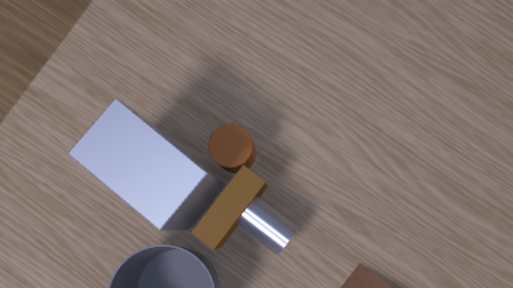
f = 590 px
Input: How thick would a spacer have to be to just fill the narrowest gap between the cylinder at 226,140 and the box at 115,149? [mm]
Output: 9 mm
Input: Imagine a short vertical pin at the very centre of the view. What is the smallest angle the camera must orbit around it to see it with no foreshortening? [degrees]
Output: 82 deg
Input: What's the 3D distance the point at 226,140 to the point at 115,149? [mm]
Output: 92 mm
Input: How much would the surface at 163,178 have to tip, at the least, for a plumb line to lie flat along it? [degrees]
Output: 90 deg
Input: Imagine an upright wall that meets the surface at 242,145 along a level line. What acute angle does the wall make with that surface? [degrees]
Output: 90 deg
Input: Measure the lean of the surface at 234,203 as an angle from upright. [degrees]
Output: 90 deg
